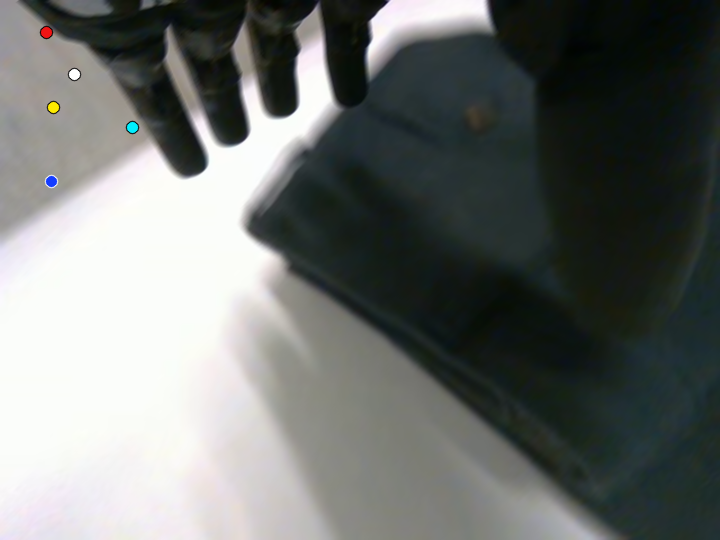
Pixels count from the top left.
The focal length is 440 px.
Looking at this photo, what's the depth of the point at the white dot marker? 54.9 cm.
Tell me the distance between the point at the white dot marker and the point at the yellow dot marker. 4.9 cm.
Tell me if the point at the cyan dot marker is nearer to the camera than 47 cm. No.
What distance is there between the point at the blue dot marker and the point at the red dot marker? 18.0 cm.
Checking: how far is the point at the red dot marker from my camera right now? 51.9 cm.
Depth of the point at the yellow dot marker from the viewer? 55.1 cm.
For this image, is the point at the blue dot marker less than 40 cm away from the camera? No.
